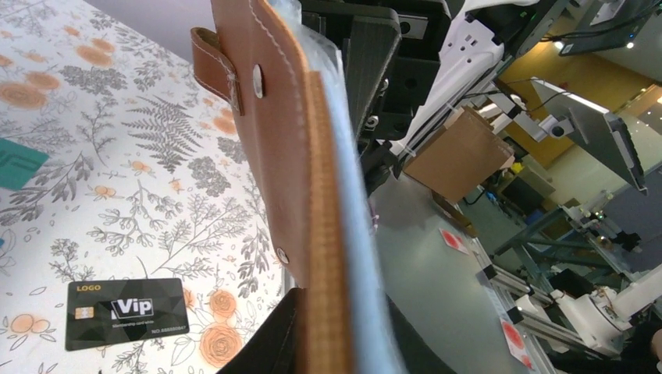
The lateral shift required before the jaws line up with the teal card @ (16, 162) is 28.4 centimeters left.
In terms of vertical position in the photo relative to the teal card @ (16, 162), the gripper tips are further down.
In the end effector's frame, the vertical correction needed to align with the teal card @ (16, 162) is 3.4 centimeters down.
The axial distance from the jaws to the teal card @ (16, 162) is 20.1 centimeters.
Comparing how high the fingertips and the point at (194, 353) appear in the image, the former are higher.
